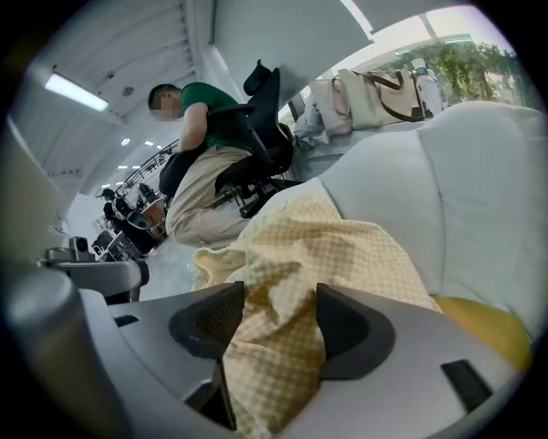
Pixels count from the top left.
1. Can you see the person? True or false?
True
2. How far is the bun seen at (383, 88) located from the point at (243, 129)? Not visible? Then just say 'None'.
None
